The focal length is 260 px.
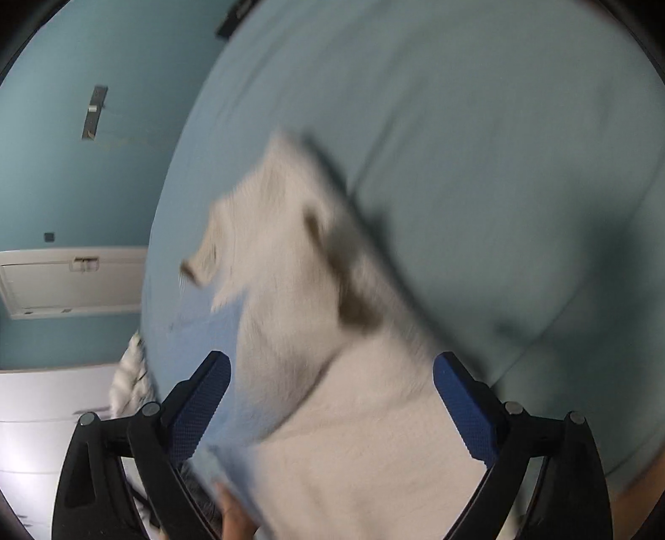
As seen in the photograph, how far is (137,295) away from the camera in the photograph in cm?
193.7

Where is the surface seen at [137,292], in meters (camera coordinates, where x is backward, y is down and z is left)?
(-1.909, 0.193, 1.821)

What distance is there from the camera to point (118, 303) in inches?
72.23

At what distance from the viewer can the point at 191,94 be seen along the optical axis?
1054 mm

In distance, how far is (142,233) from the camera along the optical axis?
155.0 cm

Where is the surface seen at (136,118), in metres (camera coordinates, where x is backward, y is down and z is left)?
(-0.947, -0.876, 1.105)

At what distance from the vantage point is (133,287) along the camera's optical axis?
183.9cm

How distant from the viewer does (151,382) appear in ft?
2.746

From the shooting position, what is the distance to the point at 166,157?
49.81 inches

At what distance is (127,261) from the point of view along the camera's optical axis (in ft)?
5.329

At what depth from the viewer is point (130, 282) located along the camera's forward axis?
178.2 centimetres

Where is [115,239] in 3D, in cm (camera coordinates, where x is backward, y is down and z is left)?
(-142.7, -24.4, 162.8)
